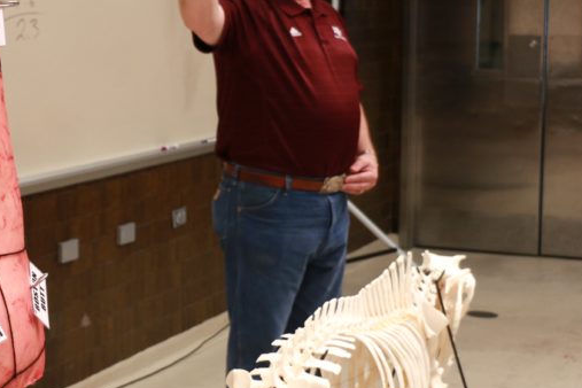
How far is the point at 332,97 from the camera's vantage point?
3427 mm

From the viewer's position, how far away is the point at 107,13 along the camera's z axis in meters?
4.67

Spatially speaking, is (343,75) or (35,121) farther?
(35,121)

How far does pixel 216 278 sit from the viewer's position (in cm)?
575

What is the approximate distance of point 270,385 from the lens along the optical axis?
2.14 metres

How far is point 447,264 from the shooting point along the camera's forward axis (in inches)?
115

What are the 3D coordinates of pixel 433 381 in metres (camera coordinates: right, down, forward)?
(0.31, 0.41, 2.75)

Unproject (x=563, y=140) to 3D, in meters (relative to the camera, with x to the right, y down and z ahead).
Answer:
(1.60, -0.32, 7.42)

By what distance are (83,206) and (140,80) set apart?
0.63 metres

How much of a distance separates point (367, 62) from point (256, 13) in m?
3.90

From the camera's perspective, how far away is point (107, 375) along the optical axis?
487 centimetres

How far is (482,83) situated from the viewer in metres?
7.55

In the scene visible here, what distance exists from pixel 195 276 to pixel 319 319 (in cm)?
316

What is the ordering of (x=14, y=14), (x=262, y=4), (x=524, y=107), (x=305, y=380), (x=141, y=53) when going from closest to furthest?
1. (x=305, y=380)
2. (x=262, y=4)
3. (x=14, y=14)
4. (x=141, y=53)
5. (x=524, y=107)

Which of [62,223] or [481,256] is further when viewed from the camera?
[481,256]

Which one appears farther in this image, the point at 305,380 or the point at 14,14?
the point at 14,14

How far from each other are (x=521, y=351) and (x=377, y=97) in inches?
93.5

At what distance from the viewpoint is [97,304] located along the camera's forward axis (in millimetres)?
4787

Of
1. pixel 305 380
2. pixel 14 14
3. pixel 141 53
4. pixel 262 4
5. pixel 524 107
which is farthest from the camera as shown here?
pixel 524 107

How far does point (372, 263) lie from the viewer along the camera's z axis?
722 cm

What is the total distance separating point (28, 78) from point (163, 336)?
1529mm

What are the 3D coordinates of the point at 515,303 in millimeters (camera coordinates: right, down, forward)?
(1129, 551, 6345)

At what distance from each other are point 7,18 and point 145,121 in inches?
41.0
